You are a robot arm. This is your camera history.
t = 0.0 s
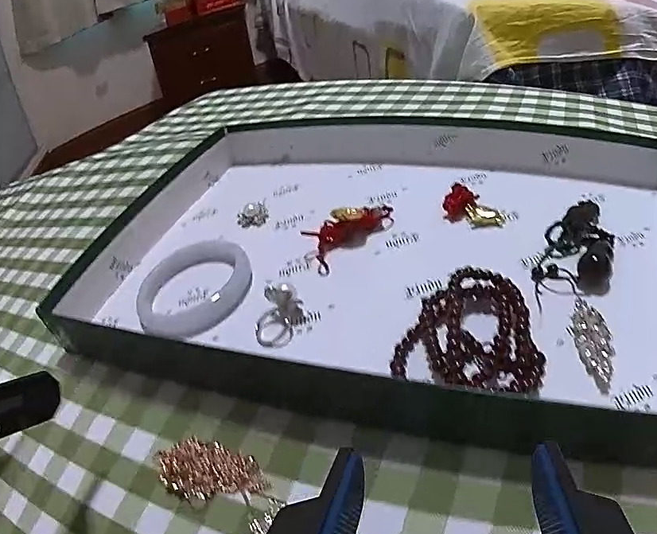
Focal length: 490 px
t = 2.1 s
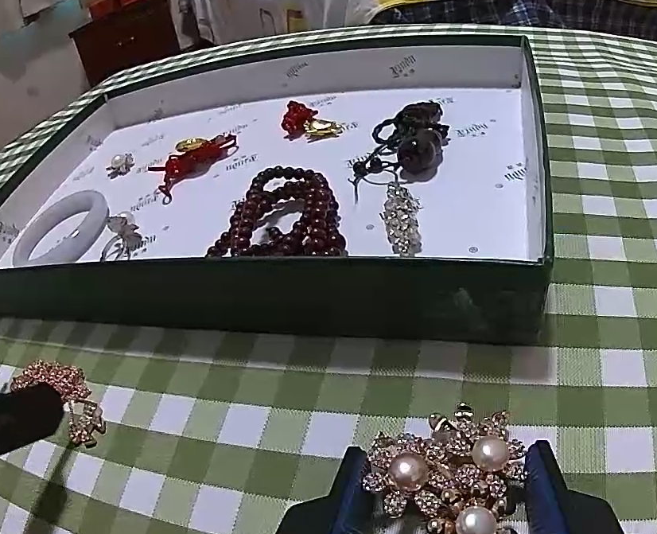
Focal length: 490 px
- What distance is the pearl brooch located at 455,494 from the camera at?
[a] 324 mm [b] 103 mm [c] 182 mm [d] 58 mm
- b
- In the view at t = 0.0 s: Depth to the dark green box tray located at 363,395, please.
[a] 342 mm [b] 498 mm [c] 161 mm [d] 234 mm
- c
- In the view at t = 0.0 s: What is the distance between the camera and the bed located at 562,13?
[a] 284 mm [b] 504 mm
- b
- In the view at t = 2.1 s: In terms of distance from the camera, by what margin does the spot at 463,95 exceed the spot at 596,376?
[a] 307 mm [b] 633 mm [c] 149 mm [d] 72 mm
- c
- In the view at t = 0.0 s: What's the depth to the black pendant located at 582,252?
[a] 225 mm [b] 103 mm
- a
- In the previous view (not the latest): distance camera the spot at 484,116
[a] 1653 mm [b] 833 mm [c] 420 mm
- c
